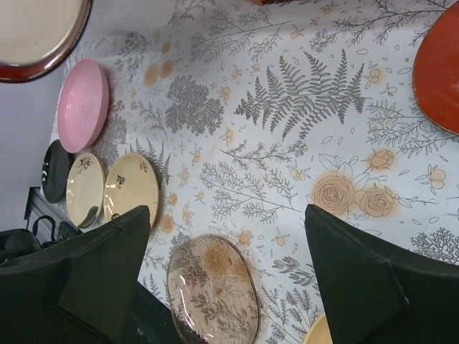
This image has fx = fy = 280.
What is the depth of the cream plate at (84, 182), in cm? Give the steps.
Actual size ≈ 15.0 cm
Opposite edges: (81, 227), (88, 153)
Size in pixels = √((88 - 81)² + (227 - 153)²) = 74 px
Depth = focal length × actual size / size in pixels = 280 × 15.0 / 74 = 56.8 cm
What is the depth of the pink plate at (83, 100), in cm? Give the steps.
Actual size ≈ 19.3 cm
Opposite edges: (78, 151), (87, 59)
Size in pixels = √((87 - 78)² + (151 - 59)²) = 92 px
Depth = focal length × actual size / size in pixels = 280 × 19.3 / 92 = 58.7 cm
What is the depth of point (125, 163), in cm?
49.1
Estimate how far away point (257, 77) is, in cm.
34.9
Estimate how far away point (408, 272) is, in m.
0.06
